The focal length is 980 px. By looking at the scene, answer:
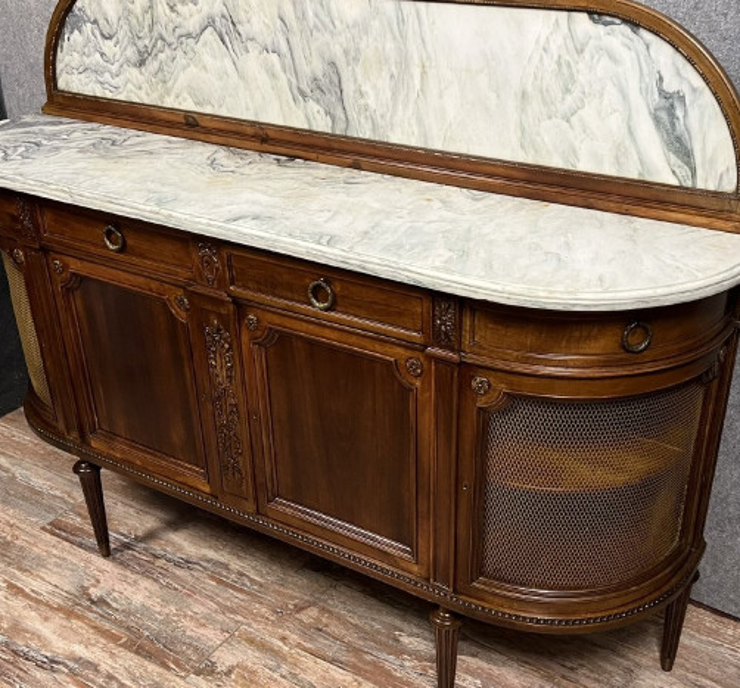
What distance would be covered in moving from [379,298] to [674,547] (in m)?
0.55

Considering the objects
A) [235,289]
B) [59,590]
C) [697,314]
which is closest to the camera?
[697,314]

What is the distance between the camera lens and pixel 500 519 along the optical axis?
1.26m

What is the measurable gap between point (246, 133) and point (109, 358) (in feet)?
1.37

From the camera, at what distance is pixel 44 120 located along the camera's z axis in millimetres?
1728

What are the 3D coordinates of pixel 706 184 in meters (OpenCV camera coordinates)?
(0.41, -0.19, 1.18)

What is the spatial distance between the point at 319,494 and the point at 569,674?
0.50m

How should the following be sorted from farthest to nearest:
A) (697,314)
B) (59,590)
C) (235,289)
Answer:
1. (59,590)
2. (235,289)
3. (697,314)

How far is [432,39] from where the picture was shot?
4.35 feet

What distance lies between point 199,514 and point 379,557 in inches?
24.3

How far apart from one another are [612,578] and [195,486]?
66cm

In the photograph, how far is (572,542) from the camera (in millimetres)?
1245

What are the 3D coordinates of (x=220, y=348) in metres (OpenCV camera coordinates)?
(-0.21, 0.01, 1.38)

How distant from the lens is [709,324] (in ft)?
3.77

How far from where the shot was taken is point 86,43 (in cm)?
168

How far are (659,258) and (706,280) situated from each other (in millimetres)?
70

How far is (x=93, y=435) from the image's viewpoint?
5.41 ft

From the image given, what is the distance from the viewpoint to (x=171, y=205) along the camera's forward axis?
1.30 meters

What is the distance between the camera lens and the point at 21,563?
70.2 inches

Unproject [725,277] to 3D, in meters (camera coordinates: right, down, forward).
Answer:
(0.39, -0.07, 1.06)

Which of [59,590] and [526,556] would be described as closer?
[526,556]

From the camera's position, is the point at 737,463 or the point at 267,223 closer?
the point at 267,223

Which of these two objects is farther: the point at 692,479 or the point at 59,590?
the point at 59,590
